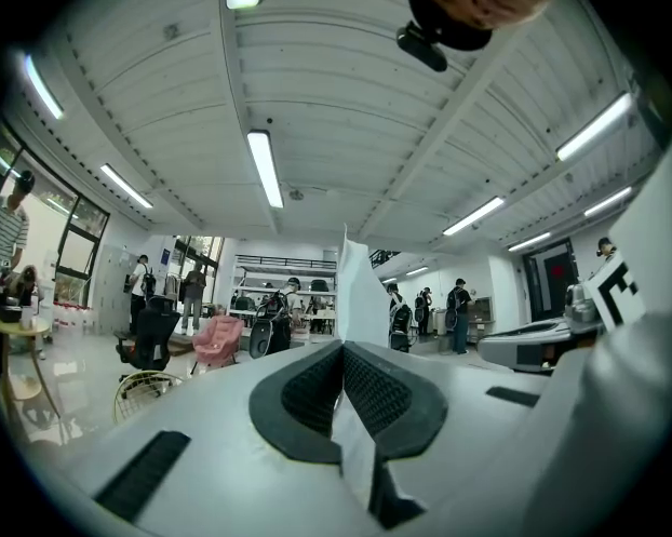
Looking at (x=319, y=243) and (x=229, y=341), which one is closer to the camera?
(x=229, y=341)

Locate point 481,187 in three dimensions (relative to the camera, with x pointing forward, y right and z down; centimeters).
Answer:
(184.7, 224.4, -124.7)

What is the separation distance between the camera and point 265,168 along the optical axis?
147.5 centimetres

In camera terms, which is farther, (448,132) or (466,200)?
(466,200)

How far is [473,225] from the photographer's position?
7.843 ft

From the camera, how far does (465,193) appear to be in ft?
6.828

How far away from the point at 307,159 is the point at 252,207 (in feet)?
5.286

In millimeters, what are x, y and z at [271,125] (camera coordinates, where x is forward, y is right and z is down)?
(1310, -680, -1487)

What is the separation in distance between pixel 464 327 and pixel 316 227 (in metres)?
4.308

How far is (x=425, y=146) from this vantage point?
1.371 m

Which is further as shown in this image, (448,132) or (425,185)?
(425,185)

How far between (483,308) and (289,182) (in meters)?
5.203

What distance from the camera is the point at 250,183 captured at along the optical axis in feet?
7.066

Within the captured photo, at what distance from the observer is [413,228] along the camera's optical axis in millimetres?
3382

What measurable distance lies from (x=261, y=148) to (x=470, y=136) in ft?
7.217

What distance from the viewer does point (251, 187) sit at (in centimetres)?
225.8

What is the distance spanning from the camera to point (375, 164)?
71.96 inches

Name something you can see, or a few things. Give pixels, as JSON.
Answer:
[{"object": "sheet", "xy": [360, 296]}]
